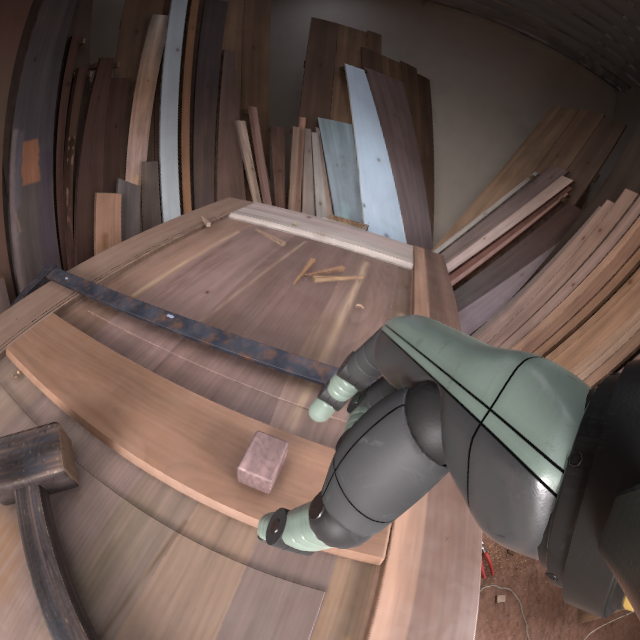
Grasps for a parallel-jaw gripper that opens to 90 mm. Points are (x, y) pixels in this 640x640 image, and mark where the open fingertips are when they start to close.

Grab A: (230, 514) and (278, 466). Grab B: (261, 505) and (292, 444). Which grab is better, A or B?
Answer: B

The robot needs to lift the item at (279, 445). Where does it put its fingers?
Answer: [[236, 456], [289, 477]]

